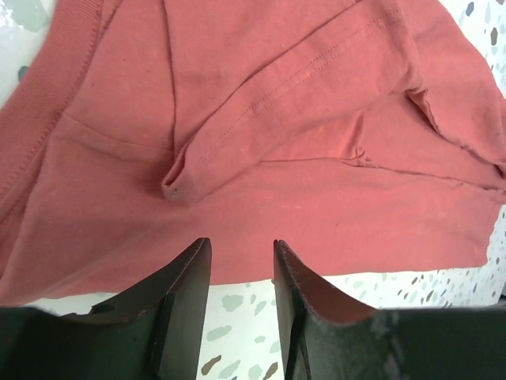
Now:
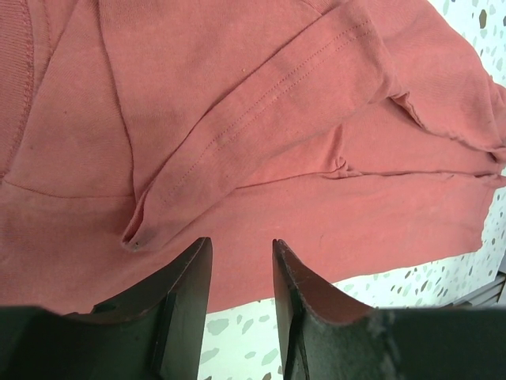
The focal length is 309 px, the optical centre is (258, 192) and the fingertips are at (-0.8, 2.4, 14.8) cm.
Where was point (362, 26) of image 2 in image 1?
[392, 15]
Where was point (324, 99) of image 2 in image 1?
[353, 81]
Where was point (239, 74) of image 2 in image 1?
[278, 49]
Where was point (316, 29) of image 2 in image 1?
[350, 15]
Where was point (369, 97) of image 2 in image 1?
[393, 85]
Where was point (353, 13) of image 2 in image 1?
[384, 2]
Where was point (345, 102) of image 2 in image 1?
[371, 87]
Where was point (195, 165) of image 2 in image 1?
[231, 129]
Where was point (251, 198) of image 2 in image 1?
[276, 172]
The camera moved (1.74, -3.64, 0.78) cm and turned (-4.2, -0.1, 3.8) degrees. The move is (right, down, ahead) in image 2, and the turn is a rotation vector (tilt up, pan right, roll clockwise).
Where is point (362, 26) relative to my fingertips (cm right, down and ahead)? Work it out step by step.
Same point in image 1: (392, 15)
Lens distortion: small
Corrected for the turn = (392, 15) rotated by (4.2, 0.1, -3.8) degrees = (386, -26)
Shift in y = -26 - 26 = -52 px
Pixels from centre = -26 - 192 = -218 px
Depth = (focal length × move down - pixels from centre × move ahead) / shift = (309 × (-3.64) - (-218) × 0.78) / (-52) = (-1124.76 - (-170.04)) / (-52) = -954.72 / (-52) = 18.4 cm
Right of the camera ≈ 6.3 cm
Down from the camera ≈ -10.0 cm
Offset = (right, down, depth) - fingertips = (6.3, -10.0, 18.4) - (-0.8, 2.4, 14.8) = (7.1, -12.4, 3.6) cm
Between the fingers? no
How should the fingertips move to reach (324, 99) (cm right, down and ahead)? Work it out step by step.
Same point in image 1: (353, 81)
Lens distortion: small
Corrected for the turn = (353, 81) rotated by (4.2, 0.1, -3.8) degrees = (348, 48)
Shift in y = 48 - 99 = -51 px
Pixels from centre = 48 - 192 = -144 px
Depth = (focal length × move down - pixels from centre × move ahead) / shift = (309 × (-3.64) - (-144) × 0.78) / (-51) = (-1124.76 - (-112.32)) / (-51) = -1012.44 / (-51) = 19.9 cm
Right of the camera = (x - centre x) × depth / focal length = (324 - 258) × 19.9 / 309 = 4.3 cm
Down from the camera = (y - centre y) × depth / focal length = (99 - 192) × 19.9 / 309 = -6.0 cm
Offset = (right, down, depth) - fingertips = (4.3, -6.0, 19.9) - (-0.8, 2.4, 14.8) = (5.1, -8.4, 5.1) cm
Between the fingers? no
